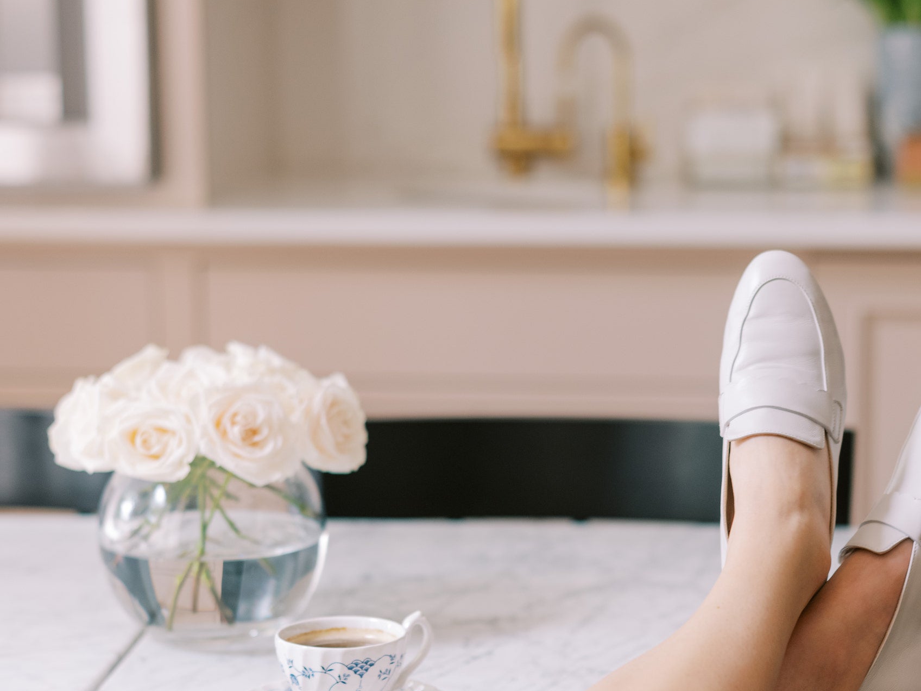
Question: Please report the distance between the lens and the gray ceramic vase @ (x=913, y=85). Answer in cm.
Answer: Maybe 315.2 centimeters.

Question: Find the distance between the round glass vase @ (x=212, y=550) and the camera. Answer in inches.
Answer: The depth is 63.5 inches.

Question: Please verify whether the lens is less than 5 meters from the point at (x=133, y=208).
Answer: yes

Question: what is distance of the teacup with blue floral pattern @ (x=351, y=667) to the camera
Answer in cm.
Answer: I'd say 144.4 centimeters.

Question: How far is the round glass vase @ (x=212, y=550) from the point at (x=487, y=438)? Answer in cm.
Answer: Roughly 48.6 centimeters in a straight line.

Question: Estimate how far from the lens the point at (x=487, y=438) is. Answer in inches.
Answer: The camera is 80.8 inches from the point at (x=487, y=438).

